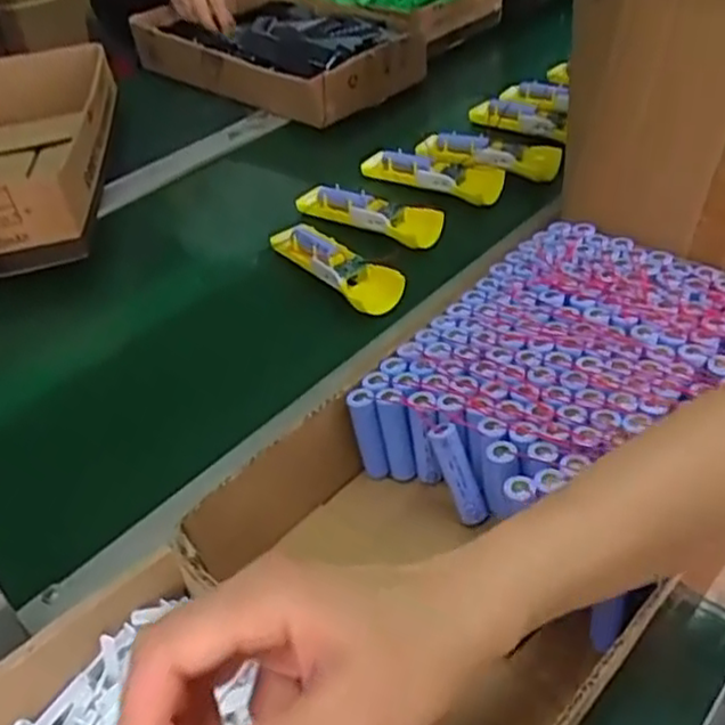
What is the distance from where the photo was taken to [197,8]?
1.029 m

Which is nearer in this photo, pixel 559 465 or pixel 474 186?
pixel 559 465

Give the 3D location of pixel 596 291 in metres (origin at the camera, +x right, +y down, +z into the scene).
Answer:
(0.168, -0.051, 0.545)

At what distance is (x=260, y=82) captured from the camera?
930mm

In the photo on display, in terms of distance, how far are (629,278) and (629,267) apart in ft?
0.049

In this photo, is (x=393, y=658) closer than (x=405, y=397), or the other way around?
(x=393, y=658)

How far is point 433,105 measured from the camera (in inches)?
41.65

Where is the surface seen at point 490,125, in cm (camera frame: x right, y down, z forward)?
(15.0, -27.7, 89.1)

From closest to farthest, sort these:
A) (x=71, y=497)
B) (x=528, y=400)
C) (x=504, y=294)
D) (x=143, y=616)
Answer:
(x=143, y=616)
(x=528, y=400)
(x=504, y=294)
(x=71, y=497)

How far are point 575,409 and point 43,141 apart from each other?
2.371 feet

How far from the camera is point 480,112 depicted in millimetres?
887

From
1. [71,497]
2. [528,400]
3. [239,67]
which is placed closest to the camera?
[528,400]

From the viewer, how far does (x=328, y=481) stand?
0.501 metres

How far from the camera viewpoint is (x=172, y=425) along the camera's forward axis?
753 mm

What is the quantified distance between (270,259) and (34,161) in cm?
37.0

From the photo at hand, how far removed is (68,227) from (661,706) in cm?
61.1

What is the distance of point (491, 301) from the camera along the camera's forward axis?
1.811ft

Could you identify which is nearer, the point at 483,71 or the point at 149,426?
the point at 149,426

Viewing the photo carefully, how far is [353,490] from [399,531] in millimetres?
44

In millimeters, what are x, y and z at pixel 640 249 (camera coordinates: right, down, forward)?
(209, -86, 574)

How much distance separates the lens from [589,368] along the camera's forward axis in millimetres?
492

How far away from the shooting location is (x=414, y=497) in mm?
515

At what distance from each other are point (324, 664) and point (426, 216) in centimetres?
53.9
